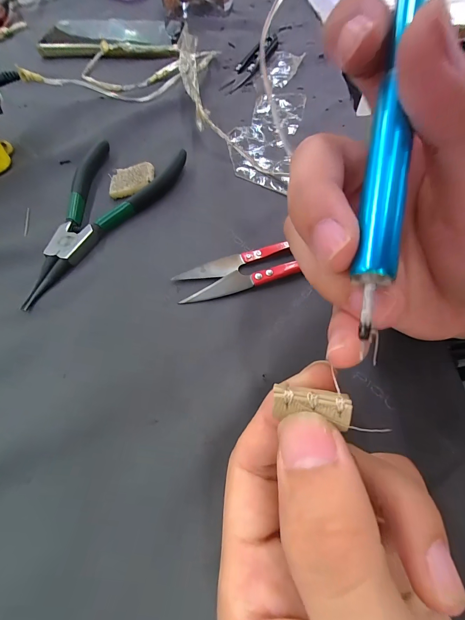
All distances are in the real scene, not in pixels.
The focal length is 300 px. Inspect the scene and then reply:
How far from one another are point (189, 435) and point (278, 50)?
367 mm

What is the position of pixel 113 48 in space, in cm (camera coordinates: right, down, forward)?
(-13.0, -28.6, 32.5)

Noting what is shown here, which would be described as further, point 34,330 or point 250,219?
point 250,219

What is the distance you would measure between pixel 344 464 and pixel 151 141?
274mm

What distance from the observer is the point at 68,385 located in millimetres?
145

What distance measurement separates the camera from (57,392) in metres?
0.143

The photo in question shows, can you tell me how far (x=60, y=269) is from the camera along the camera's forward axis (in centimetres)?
17.9

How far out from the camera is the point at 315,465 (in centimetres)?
6.6

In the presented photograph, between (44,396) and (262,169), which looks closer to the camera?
(44,396)

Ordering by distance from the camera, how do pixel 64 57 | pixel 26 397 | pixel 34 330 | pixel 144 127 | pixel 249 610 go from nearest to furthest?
pixel 249 610
pixel 26 397
pixel 34 330
pixel 144 127
pixel 64 57

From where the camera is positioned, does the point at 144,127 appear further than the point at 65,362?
Yes

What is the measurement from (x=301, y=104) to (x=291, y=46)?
0.311 ft

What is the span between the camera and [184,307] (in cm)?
16.6

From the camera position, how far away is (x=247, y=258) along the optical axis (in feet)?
0.584

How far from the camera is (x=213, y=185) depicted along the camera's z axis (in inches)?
8.69

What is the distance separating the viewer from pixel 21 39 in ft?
1.232

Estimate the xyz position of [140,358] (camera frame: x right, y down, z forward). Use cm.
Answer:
(-4.7, 2.5, 15.3)

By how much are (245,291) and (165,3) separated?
0.467m

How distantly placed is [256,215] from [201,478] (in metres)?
0.158

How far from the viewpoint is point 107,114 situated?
0.898 feet

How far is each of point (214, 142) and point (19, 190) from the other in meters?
0.152

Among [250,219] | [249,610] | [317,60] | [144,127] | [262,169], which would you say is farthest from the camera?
[317,60]

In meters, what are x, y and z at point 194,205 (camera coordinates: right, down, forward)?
(-0.027, -0.074, 0.209)
